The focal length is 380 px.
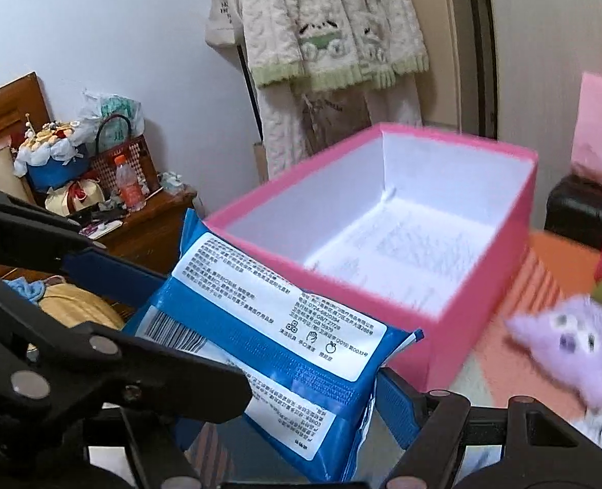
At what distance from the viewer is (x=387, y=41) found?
1020mm

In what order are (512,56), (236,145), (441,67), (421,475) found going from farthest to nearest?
(236,145) → (441,67) → (512,56) → (421,475)

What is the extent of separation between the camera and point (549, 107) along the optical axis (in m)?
0.831

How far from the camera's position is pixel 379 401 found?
12.7 centimetres

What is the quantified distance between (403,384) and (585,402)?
208 mm

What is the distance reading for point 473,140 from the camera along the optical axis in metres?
0.391

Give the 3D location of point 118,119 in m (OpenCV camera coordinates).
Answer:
(-0.607, -0.438, 1.141)

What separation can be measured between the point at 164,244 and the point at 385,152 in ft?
2.732

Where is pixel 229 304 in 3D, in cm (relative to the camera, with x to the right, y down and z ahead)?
(-2.9, 2.4, 15.4)

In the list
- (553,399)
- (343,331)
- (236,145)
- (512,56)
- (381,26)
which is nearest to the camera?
(343,331)

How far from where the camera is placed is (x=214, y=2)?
1.255 m

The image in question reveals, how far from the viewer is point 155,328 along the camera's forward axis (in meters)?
0.144

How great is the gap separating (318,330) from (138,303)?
8.0 centimetres

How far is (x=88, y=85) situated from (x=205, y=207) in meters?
0.728

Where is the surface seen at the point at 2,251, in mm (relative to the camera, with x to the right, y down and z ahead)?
(-115, -1, 115)

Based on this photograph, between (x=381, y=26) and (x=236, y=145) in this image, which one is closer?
(x=381, y=26)

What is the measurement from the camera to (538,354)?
244mm

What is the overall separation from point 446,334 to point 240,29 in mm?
1321

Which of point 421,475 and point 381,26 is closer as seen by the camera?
point 421,475

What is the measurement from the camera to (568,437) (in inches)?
2.41

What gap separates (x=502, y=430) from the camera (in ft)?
0.253

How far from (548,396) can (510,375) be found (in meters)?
0.037

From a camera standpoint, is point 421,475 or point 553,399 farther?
point 553,399
